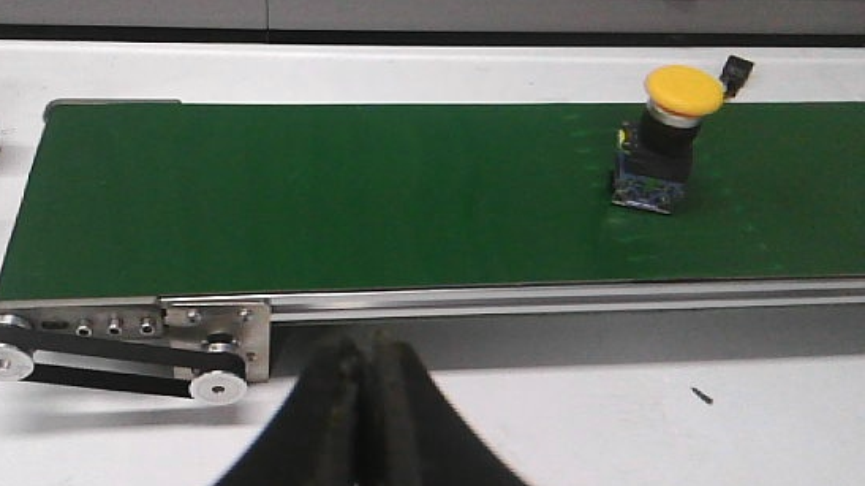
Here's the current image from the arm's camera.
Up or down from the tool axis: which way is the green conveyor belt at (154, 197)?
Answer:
Down.
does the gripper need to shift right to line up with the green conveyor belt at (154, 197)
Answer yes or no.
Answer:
No
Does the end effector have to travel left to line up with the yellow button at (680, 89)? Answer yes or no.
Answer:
No
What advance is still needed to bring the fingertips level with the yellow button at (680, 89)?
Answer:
31.2 centimeters forward.
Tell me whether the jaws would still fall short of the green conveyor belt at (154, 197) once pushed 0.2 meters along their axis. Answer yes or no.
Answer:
Yes
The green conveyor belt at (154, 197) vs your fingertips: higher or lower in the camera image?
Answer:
Higher.
